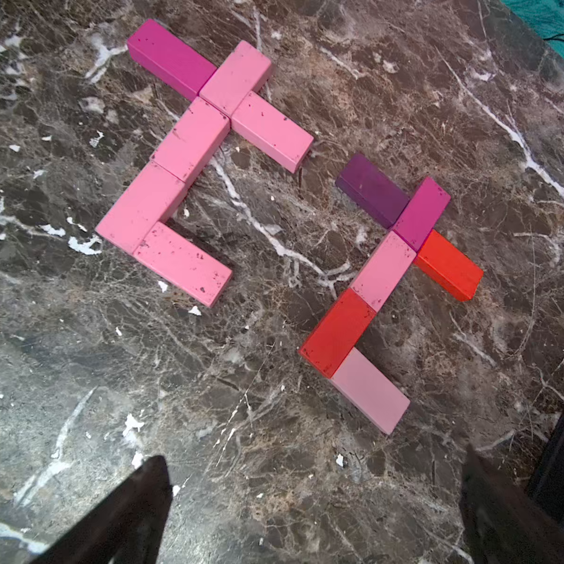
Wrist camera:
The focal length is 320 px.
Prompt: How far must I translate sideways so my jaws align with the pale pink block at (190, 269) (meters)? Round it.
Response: left: 0.09 metres

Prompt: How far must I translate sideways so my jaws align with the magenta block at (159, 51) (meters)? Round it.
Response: left: 0.12 metres

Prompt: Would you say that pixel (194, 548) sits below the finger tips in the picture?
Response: yes

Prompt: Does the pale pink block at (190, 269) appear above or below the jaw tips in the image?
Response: above

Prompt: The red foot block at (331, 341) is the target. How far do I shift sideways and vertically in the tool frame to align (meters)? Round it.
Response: right: 0.01 metres; down: 0.05 metres

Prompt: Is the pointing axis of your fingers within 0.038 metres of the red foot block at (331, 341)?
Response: no

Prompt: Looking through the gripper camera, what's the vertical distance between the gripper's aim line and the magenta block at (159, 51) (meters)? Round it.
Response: up: 0.13 metres

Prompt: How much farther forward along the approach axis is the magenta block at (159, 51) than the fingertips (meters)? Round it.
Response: 0.23 metres

